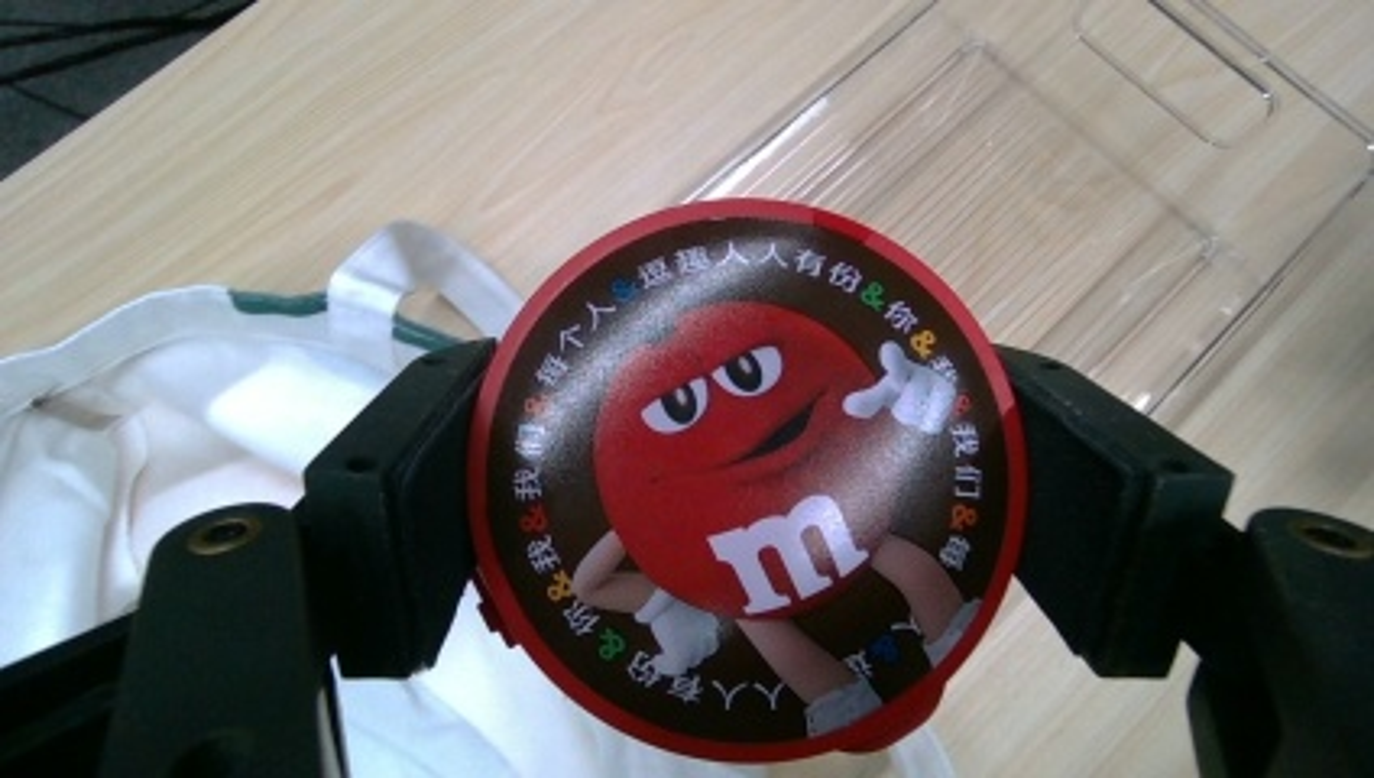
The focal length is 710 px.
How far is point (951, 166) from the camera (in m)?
0.332
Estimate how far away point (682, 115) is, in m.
0.339
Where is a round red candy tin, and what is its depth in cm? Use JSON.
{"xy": [746, 458], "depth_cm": 8.5}
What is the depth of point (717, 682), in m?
0.083
